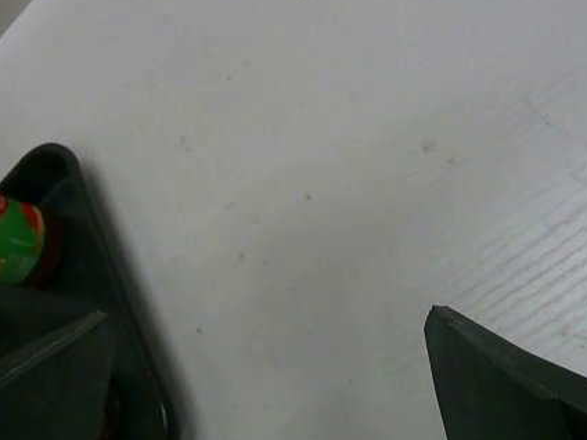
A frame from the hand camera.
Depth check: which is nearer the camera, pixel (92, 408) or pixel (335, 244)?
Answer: pixel (92, 408)
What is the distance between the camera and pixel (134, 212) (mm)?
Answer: 324 mm
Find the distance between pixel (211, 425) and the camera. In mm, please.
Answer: 256 mm
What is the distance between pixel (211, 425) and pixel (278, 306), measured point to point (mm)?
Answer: 67 mm
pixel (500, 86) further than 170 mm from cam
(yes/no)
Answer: yes
